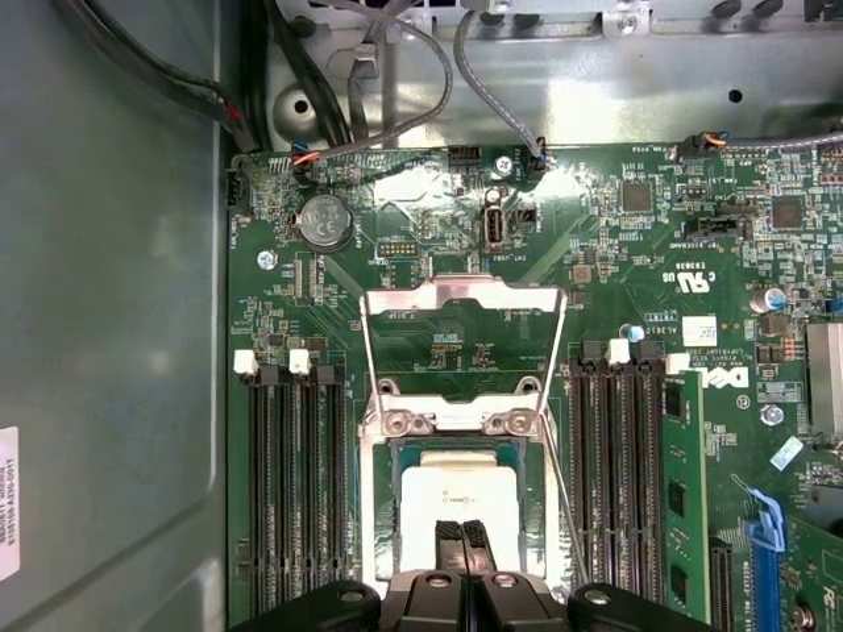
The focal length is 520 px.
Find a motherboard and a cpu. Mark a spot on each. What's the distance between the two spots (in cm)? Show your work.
Motherboard: pixel (422, 250), depth ≈ 20.6 cm
Cpu: pixel (456, 507), depth ≈ 19.3 cm
Difference across the image ≈ 9.8 cm
Depth difference = 20.6 - 19.3 = 1.3 cm
Straight-line distance = √(difference across the image² + depth difference²) = √(9.8² + 1.3²) = 9.9 cm
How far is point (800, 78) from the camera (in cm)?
21.8
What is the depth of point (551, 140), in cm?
22.0
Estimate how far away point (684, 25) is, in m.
0.22
